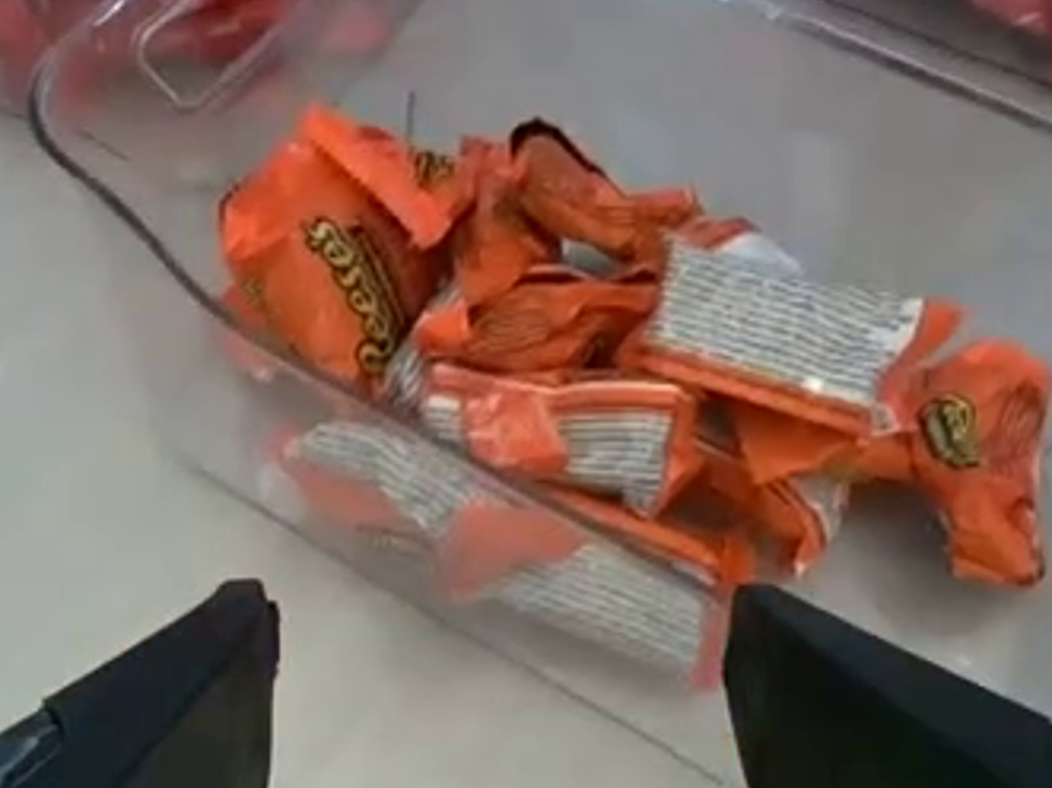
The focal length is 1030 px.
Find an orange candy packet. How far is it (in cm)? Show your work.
Location: (322, 255)
Endpoints: (239, 187), (402, 338)
Apparent span = √((402 − 239)² + (338 − 187)²) = 222 px
Physical span ≈ 5.8 cm
Depth = focal length × physical span / apparent span = 1030 × 5.8 / 222 = 26.9 cm
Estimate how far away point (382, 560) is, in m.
0.257
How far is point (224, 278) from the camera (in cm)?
31.0
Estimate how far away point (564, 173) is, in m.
0.283
